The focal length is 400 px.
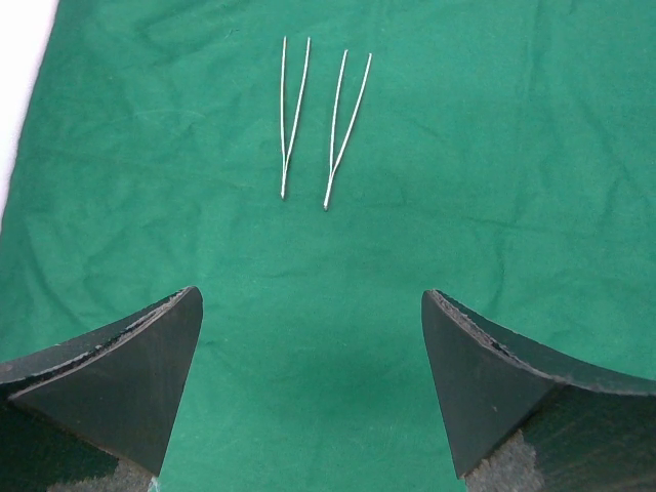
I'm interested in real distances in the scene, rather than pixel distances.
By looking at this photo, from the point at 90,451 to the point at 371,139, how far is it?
0.29m

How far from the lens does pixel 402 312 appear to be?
310mm

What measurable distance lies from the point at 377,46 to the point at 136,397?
32.3 cm

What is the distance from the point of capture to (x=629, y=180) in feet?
1.01

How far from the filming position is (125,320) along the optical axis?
110 millimetres

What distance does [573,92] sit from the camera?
316mm

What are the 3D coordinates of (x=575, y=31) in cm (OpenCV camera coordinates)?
(20.1, -17.7, 32.1)

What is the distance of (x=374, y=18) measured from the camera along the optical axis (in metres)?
0.33

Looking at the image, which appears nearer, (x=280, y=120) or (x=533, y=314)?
(x=533, y=314)

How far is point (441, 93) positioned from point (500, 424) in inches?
11.68

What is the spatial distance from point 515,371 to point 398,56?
1.026 ft

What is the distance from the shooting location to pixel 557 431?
6.3 centimetres

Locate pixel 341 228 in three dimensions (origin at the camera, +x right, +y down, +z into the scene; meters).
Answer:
(0.013, -0.018, 0.320)

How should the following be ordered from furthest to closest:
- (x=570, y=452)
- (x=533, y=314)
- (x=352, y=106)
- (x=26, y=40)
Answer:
(x=26, y=40) → (x=352, y=106) → (x=533, y=314) → (x=570, y=452)

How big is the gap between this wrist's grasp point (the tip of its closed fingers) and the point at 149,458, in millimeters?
71

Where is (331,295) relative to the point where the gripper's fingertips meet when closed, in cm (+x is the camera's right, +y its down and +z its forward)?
(0.9, 1.8, 16.6)

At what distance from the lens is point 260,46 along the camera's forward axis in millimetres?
339

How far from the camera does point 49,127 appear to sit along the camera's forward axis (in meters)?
0.35

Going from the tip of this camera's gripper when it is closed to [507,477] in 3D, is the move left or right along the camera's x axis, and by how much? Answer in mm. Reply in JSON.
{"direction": "right", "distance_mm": 42}

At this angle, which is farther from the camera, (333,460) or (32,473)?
(333,460)

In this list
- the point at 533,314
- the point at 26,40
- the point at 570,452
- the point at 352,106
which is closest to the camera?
the point at 570,452

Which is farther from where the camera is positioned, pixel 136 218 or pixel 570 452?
pixel 136 218

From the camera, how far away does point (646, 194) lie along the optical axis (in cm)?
30.5

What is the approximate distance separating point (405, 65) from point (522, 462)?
32.0 cm

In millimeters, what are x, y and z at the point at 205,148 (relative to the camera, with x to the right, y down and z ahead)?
(-100, -85, 335)

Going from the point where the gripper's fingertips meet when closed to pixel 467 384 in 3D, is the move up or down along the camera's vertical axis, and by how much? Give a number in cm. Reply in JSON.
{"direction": "down", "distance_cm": 1.7}

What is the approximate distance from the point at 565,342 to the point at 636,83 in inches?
8.31
